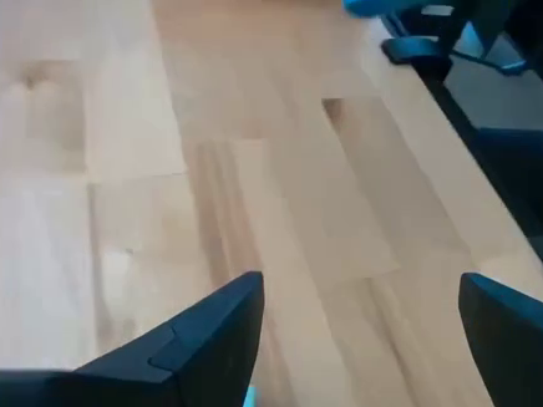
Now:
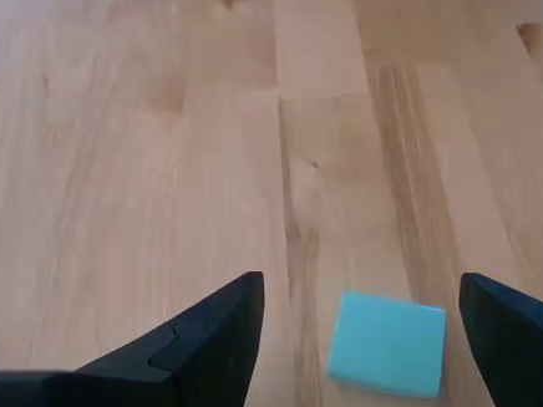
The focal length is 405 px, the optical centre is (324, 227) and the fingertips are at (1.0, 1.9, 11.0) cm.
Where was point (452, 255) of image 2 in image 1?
[269, 328]
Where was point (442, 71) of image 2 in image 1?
[258, 145]
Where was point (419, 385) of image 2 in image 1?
out of view
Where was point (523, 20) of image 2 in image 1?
[328, 95]
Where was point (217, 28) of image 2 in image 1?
[15, 110]
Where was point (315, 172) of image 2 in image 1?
[130, 260]
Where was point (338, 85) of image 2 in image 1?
[153, 165]
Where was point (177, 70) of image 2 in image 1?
out of view
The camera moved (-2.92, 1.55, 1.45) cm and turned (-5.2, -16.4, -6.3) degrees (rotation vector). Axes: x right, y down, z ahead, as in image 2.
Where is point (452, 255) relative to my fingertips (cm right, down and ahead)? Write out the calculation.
In image 1: (269, 328)
Lens distortion: small
Corrected for the turn = (269, 328) rotated by (5.2, 16.4, 6.3) degrees = (377, 289)
Shift in x = 377 − 452 = -75 px
Pixels from centre = 377 − 324 = 53 px
Depth = (focal length × move right − pixels from centre × move ahead) ÷ shift = (405 × (-2.92) − 53 × 1.45) ÷ (-75) = (-1182.6 − 76.85) ÷ (-75) = -1259.45 ÷ (-75) = 16.8 cm
Right of the camera = (x − centre x) × depth ÷ focal length = (452 − 324) × 16.8 ÷ 405 = 5.3 cm
Down from the camera = (y − centre y) × depth ÷ focal length = (255 − 227) × 16.8 ÷ 405 = 1.2 cm
From the fingertips = (right, down, depth) − fingertips = (5.3, 1.2, 16.8) − (1.0, 1.9, 11.0) = (4.3, -0.7, 5.8) cm
Between the fingers? no
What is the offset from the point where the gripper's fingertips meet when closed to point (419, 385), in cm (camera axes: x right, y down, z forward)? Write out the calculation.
In image 1: out of view, so can't triangulate
Depth ≈ 12.6 cm
Right of the camera = (x − centre x) × depth ÷ focal length = (419 − 324) × 12.6 ÷ 405 = 3.0 cm
Down from the camera = (y − centre y) × depth ÷ focal length = (385 − 227) × 12.6 ÷ 405 = 4.9 cm
From the fingertips = (right, down, depth) − fingertips = (3.0, 4.9, 12.6) − (1.0, 1.9, 11.0) = (2.0, 3.0, 1.6) cm
Between the fingers? no
